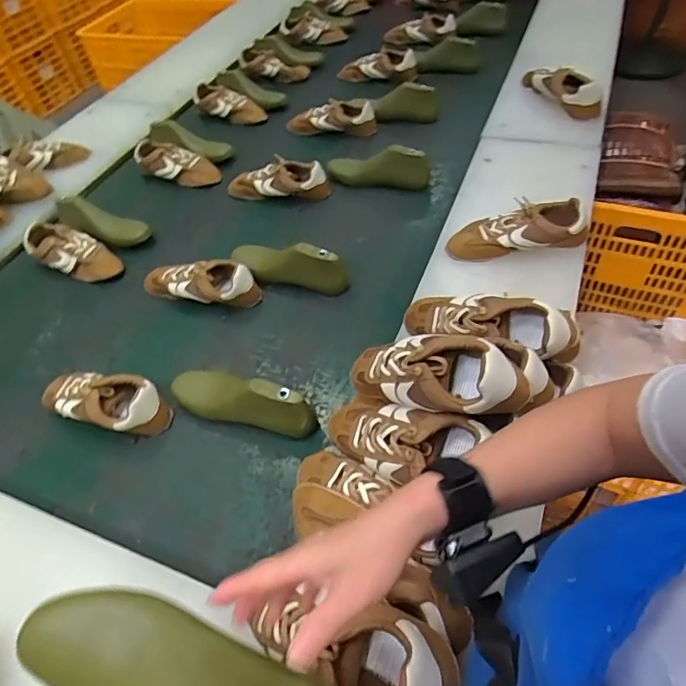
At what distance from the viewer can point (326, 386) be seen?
0.770m

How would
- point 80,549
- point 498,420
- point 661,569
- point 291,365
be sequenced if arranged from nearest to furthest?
point 661,569 < point 498,420 < point 80,549 < point 291,365

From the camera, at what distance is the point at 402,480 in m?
0.550

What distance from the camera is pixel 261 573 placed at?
334 millimetres

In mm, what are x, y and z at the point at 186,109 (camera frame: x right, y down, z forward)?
(-438, -654, 1398)

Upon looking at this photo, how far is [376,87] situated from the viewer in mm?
1453

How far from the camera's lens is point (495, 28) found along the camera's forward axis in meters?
1.613

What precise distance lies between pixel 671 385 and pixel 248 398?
20.50 inches

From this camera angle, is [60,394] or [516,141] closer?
[60,394]

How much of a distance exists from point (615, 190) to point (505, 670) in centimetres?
120.9

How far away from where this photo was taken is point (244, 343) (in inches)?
32.99

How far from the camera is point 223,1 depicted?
233.8 centimetres

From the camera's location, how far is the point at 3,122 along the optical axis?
137.6 centimetres

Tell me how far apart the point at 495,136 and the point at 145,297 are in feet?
2.661

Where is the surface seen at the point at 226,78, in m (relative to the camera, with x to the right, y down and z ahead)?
(-0.322, -0.732, 1.379)

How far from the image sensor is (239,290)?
0.845 meters

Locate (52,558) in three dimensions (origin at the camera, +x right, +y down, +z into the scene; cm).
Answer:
(-34.7, 25.7, 59.5)

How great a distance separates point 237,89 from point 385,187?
60.4 centimetres

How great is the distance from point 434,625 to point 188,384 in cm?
47.5

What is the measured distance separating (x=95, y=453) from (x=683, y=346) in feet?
3.872

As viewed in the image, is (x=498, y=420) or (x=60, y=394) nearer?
(x=498, y=420)

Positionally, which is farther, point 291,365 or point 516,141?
point 516,141

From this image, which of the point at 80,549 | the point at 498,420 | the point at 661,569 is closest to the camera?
the point at 661,569
